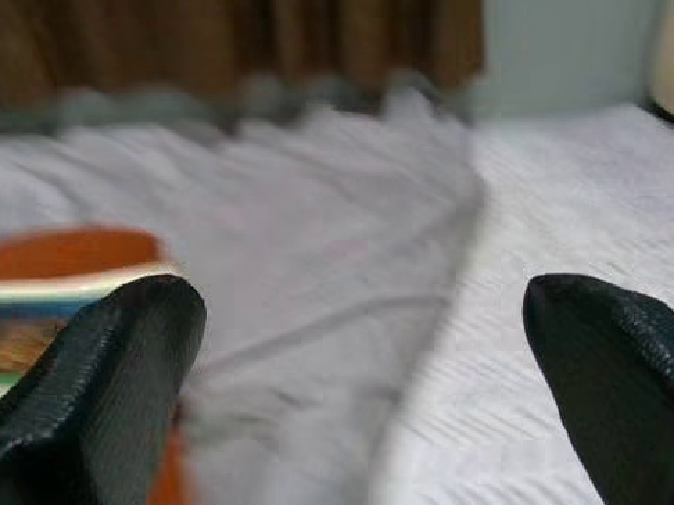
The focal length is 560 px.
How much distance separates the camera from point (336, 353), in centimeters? Around 48.6 cm.
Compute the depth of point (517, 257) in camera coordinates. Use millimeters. Around 687 mm.
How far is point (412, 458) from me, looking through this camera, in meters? Around 0.436 m.
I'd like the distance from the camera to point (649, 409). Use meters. Around 0.069 m.
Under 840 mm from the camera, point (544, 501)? Yep.
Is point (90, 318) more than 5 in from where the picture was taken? Nope.
